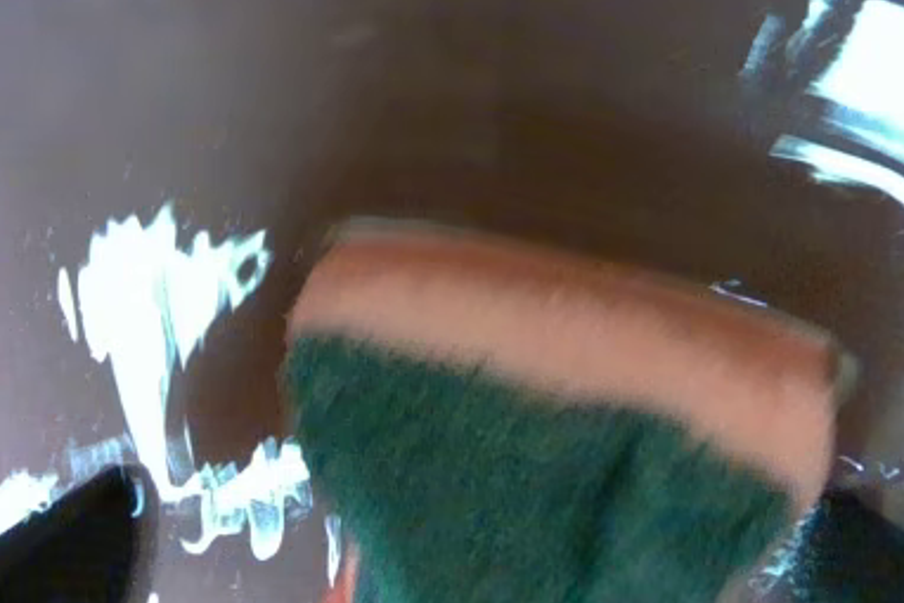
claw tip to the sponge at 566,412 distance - 29mm
